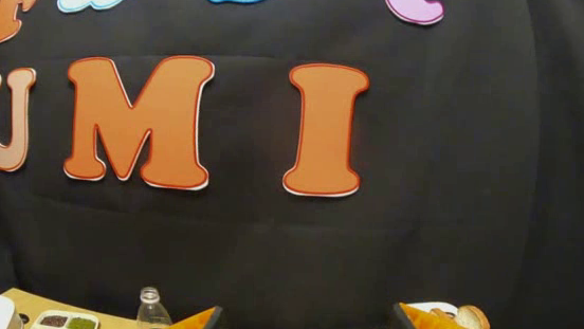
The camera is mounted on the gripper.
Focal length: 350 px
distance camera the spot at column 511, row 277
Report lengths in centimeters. 71 cm
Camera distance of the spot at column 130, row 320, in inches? 26 in
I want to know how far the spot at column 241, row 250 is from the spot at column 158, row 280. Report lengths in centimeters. 22 cm
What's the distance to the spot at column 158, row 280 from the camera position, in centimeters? 69 cm
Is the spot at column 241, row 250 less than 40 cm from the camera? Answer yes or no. no
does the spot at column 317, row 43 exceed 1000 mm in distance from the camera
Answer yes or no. no
